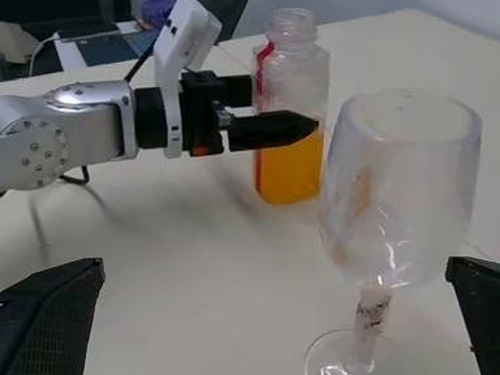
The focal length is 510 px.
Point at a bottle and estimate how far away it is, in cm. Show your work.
Pixel: (289, 65)
Endpoints: (291, 8), (291, 202)
Size in the image = 202 - 8 = 194 px
Real size ~ 15.8 cm
Distance from the camera = focal length * real size / size in the image = 510 * 15.8 / 194 = 41.5 cm
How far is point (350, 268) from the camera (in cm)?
24.1
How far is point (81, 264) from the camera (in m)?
0.09
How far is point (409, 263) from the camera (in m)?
0.23
